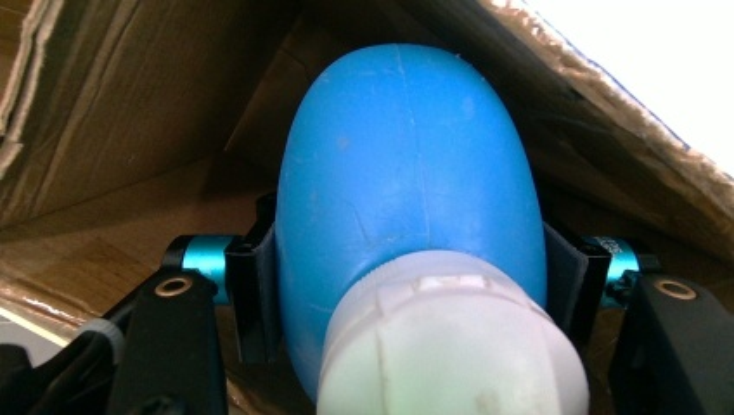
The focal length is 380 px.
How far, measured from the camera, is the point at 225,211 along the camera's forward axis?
152mm

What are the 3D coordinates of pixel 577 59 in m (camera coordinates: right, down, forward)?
(0.038, -0.027, 0.067)

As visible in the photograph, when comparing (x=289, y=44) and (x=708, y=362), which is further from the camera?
(x=289, y=44)

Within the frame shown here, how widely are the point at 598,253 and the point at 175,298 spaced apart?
84 mm

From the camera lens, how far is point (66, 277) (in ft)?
0.264

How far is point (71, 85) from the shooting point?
0.070 metres

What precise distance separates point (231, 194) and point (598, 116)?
145 mm

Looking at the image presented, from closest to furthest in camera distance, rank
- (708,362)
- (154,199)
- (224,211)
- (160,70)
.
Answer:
1. (708,362)
2. (160,70)
3. (154,199)
4. (224,211)

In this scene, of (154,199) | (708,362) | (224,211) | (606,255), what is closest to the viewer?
(708,362)

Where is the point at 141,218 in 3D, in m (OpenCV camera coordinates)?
(-0.068, 0.003, 0.113)

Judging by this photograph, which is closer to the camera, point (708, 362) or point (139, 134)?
point (708, 362)

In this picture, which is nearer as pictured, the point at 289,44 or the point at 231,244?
the point at 231,244

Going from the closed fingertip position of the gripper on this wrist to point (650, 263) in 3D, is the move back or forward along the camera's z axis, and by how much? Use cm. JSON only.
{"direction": "back", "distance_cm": 3.0}

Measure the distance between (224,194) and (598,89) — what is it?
14.5 cm

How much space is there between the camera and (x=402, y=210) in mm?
72

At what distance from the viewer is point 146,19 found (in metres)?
0.081

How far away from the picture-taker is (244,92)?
0.639 ft

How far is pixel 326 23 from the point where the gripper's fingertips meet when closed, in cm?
14.3

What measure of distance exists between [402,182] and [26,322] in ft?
0.255

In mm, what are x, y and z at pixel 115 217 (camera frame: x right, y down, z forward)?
(-71, 3, 105)

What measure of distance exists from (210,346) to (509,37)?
2.99 inches

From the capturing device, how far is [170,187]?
140mm

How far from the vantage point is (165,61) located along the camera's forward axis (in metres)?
0.100

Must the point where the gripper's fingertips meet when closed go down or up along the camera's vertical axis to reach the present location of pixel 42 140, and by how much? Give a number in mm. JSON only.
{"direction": "up", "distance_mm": 20}

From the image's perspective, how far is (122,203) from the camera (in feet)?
0.369

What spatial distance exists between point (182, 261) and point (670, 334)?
90mm

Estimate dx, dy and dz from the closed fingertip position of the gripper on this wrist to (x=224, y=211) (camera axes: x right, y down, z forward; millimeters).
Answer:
(-67, -6, 38)
